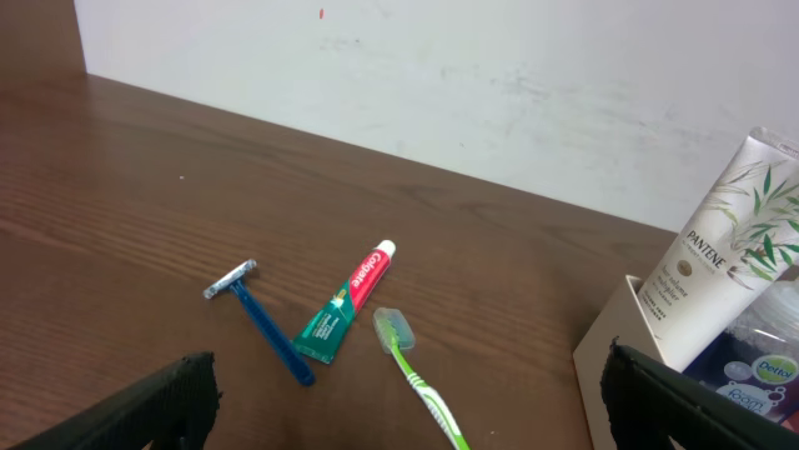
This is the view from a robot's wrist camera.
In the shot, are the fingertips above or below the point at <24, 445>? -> In the shot, the fingertips are above the point at <24, 445>.
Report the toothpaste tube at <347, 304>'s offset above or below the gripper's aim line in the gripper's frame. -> In the gripper's frame, the vertical correction needed to align with the toothpaste tube at <347, 304> is 12.5 cm down.
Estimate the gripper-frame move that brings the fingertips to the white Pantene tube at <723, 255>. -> In the end effector's own frame, reaching the white Pantene tube at <723, 255> takes a move of 18.2 cm to the right, 4.3 cm down and 12.6 cm forward.
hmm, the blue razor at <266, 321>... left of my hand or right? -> Left, I think.
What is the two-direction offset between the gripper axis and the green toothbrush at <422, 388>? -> The alignment correction needed for the green toothbrush at <422, 388> in the gripper's own frame is 1.4 cm to the right and 15.2 cm down.
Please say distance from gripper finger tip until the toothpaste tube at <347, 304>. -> It's 23.2 cm.
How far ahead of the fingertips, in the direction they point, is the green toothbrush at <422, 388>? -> 13.2 cm in the pointing direction.
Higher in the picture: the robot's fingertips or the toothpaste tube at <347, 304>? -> In the picture, the toothpaste tube at <347, 304> appears higher than the robot's fingertips.
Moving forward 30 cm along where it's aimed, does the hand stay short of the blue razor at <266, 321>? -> no
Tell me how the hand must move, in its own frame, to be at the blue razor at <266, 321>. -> Measured from the fingertips in gripper coordinates, the blue razor at <266, 321> lies 10.0 cm to the left, 12.3 cm down and 16.6 cm forward.
